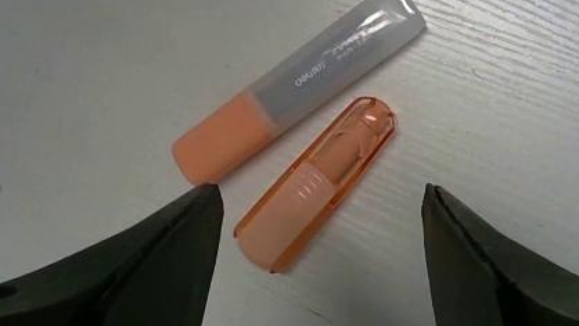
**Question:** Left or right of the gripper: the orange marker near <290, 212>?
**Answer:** left

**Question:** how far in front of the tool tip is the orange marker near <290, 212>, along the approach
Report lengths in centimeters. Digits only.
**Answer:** 3.4

